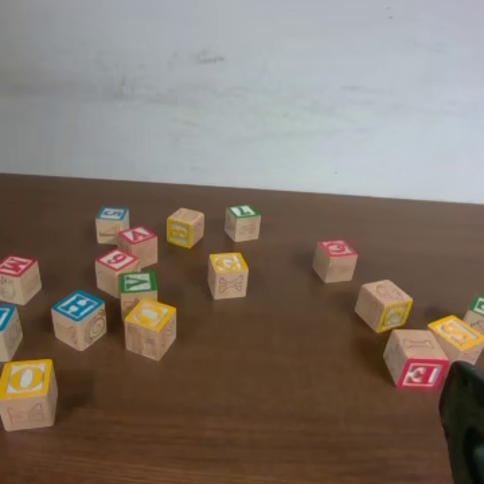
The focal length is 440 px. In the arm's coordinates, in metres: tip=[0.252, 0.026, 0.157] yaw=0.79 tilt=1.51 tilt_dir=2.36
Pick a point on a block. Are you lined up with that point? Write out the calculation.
Block: pixel (27, 395)
Where the gripper would land if lowered vertically: below the picture
Offset right in the picture ≈ -0.097 m
Offset up in the picture ≈ 0.115 m
Picture right, in the arm's axes = (cos(yaw), sin(yaw)) = (cos(0.79), sin(0.79)) = (0.704, 0.710)
Picture up, in the arm's axes = (-sin(yaw), cos(yaw)) = (-0.710, 0.704)
Move = offset right × picture right + offset up × picture up = -0.097 × (0.704, 0.710) + 0.115 × (-0.710, 0.704) = (-0.150, 0.012) m
New position = tip + move = (0.252, 0.026) + (-0.150, 0.012) = (0.102, 0.038) m
Length of the move = √((-0.150)² + 0.012²) = 0.150 m
Lined up (within 0.02 m)? 0.150 ≥ 0.02, so no
